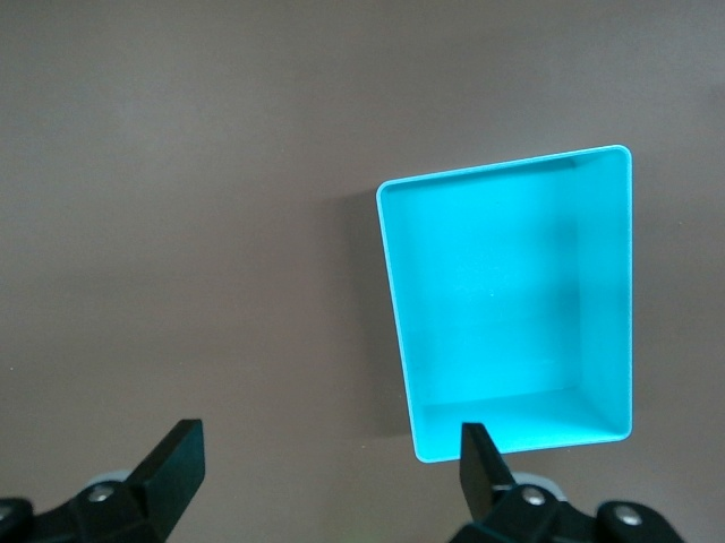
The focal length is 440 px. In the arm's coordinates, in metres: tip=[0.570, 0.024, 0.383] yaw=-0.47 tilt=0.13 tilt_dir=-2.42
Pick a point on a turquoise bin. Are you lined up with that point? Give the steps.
Turquoise bin: pixel (510, 253)
Spot straight below the gripper: (368, 248)
Gap right in the picture ≈ 0.174 m
Gap up in the picture ≈ -0.006 m
Picture right, in the arm's axes = (cos(yaw), sin(yaw)) = (cos(-0.47), sin(-0.47)) = (0.892, -0.453)
Picture up, in the arm's axes = (-sin(yaw), cos(yaw)) = (0.453, 0.892)
Move = gap right · picture right + gap up · picture up = 0.174 · (0.892, -0.453) + (-0.006) · (0.453, 0.892) = (0.152, -0.084) m
Goal = tip + move = (0.570, 0.024) + (0.152, -0.084) = (0.722, -0.060) m
Length of the move = √(0.152² + (-0.084)²) = 0.174 m
Lined up (within 0.02 m)? 0.174 ≥ 0.02, so no
